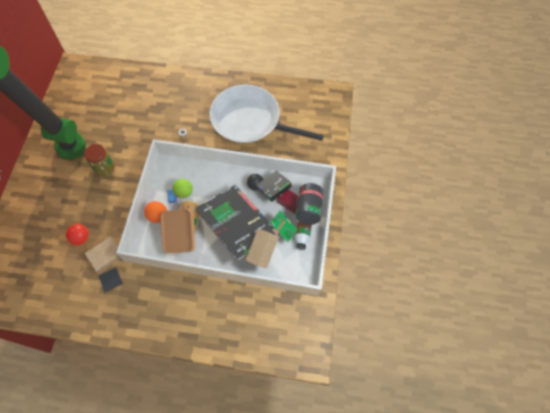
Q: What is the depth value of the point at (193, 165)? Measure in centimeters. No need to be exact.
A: 150
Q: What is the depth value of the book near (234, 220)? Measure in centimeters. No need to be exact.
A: 134
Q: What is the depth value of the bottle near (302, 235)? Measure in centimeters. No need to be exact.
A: 136
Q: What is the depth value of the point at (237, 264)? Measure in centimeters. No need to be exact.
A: 136
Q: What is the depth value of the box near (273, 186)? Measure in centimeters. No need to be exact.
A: 140
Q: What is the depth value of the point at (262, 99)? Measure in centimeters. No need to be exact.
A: 161
